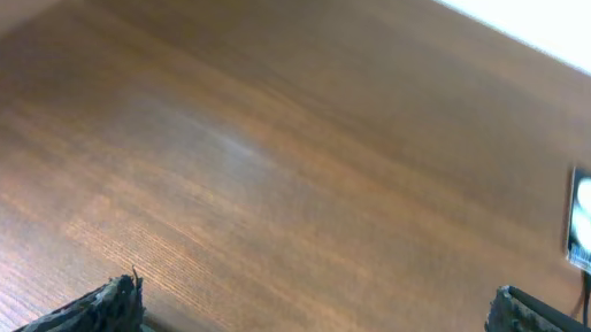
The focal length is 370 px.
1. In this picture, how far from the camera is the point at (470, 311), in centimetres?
about 40.8 cm
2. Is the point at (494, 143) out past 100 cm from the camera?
no
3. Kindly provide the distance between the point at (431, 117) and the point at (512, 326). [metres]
about 0.510 m
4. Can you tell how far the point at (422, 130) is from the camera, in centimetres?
about 54.1 cm
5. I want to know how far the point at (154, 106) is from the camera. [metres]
about 0.498 m
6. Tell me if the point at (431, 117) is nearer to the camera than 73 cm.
yes
